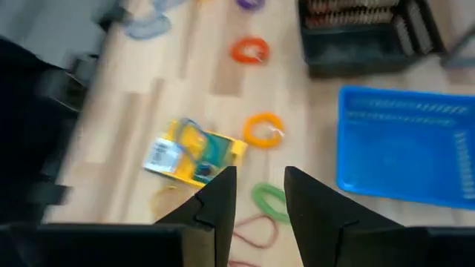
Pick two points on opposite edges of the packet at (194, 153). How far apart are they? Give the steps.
Actual span: about 6.6 cm
Endpoints: (183, 181), (204, 131)
Span in the image = sqrt((204 - 183)^2 + (181 - 131)^2) = 54 px
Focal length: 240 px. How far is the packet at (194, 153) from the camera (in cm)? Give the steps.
Distance = focal length * actual span / span in the image = 240 * 6.6 / 54 = 29.3 cm
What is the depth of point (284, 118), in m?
0.32
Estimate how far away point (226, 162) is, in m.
0.29
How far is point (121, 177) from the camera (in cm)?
31.1
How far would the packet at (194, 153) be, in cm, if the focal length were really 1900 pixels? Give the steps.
Distance = focal length * actual span / span in the image = 1900 * 6.6 / 54 = 232.2 cm
